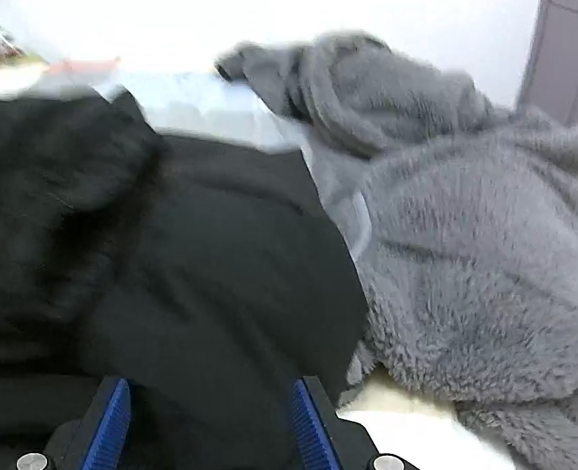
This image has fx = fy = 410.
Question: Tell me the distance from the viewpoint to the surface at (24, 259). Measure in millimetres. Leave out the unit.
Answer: 122

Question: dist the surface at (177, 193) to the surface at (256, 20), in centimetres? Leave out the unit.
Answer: 153.1

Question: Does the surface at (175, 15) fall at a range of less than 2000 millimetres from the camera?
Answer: yes

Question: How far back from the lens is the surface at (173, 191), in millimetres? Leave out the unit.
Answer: 170

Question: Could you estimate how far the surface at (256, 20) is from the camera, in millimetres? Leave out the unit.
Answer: 1460

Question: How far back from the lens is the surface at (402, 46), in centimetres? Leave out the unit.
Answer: 152.8

